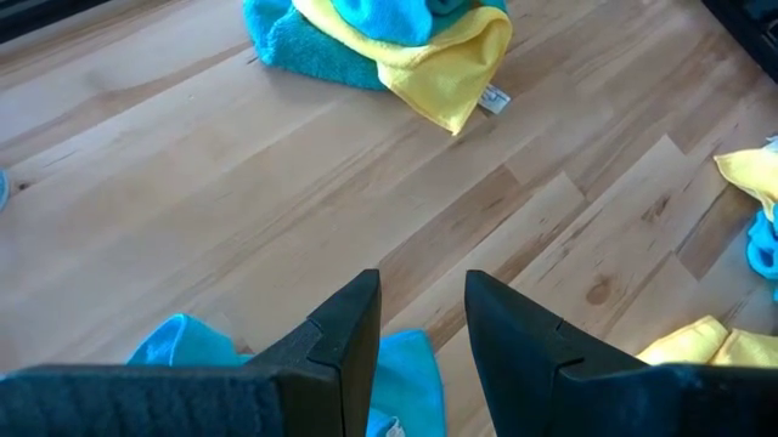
where's the yellow towel at pixel (439, 73) from the tool tip, lateral vertical and depth
[inches] Return JSON. Count right and up and forward as positive.
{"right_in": 1.2, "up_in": 2.4, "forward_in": 11.0}
What lateral correction lines the TCP up with the teal microfiber towel at pixel (298, 49), in inches? Return JSON. Positive means right.
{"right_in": -3.6}
Work out where to send the fingers, relative to themselves, to reach the small yellow cloth at pixel (700, 345). [inches] Return JSON. Positive means right and up and forward.
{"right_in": 10.3, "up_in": -6.5, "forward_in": 7.5}
The blue towel at pixel (185, 344) — how much sideways and how much up or down to line up, in inches? Return JSON. Use signs: + is right and up.
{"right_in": -5.5, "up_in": -3.9}
How far ahead of the fingertips is the teal microfiber towel at pixel (298, 49), measured along the gripper's pointing direction, in inches? Return JSON.
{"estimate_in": 10.6}
